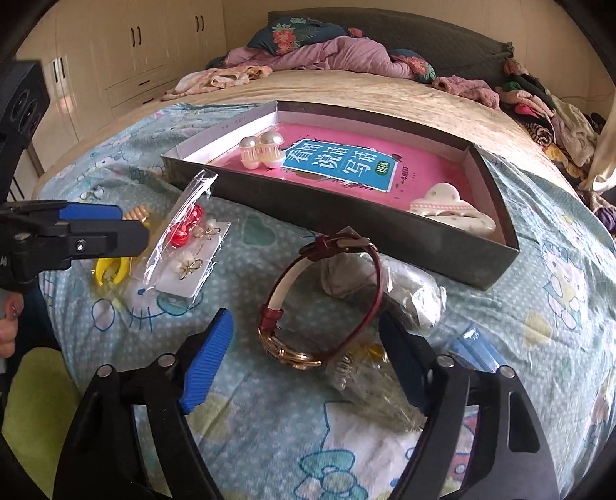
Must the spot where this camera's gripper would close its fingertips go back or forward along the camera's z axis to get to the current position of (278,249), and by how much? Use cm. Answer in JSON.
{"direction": "forward", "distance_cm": 2.6}

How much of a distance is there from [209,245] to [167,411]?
0.379 ft

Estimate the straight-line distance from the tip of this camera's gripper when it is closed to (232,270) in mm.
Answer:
58

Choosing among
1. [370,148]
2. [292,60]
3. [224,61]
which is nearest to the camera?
[370,148]

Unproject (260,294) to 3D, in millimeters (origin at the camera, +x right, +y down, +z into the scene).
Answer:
(-27, 25, 138)

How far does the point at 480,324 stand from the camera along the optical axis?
115mm

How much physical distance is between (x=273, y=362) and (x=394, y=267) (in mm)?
82

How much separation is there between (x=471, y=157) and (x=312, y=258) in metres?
0.27

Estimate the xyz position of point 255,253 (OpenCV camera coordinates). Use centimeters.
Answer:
(-3.3, 0.1, 15.4)

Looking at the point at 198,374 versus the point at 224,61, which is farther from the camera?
the point at 224,61

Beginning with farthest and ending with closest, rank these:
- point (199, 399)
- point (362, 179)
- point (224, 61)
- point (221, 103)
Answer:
point (224, 61)
point (221, 103)
point (362, 179)
point (199, 399)

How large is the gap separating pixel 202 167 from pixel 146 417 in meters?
0.18

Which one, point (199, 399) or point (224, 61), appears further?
point (224, 61)

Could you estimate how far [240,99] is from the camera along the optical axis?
0.52m

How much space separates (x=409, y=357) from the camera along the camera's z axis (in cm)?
7.5

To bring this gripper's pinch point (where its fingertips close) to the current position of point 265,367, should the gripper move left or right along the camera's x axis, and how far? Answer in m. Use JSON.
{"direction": "left", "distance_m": 0.022}

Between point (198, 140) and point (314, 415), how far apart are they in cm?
26.9

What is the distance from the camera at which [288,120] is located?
33.2cm

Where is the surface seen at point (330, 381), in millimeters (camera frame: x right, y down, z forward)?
(12, 64, 105)

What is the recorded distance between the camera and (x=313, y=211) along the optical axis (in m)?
0.15

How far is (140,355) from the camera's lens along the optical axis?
0.361 feet

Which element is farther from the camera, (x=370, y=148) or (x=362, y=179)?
(x=370, y=148)

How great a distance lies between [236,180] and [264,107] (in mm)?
218

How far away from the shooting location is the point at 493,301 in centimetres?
12.2

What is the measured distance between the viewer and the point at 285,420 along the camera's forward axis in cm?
9.4

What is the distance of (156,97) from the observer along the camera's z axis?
62.57 inches

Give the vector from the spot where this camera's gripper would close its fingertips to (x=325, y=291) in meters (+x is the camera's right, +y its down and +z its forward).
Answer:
(0.010, -0.014, 0.005)
